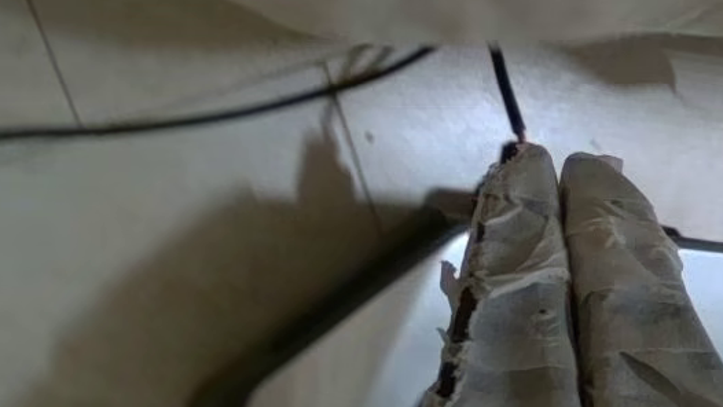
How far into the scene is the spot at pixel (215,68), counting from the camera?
About 27.0 in.

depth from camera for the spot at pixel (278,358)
I'd estimate 19.6 in.

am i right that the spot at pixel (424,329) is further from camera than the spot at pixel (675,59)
no

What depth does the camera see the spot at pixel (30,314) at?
It's roughly 26.6 in from the lens.

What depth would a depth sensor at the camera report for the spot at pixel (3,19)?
Looks like 25.6 in.

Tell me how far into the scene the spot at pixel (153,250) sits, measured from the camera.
Maybe 27.2 in.

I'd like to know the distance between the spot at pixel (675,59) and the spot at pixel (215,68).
That's roughly 15.2 in.

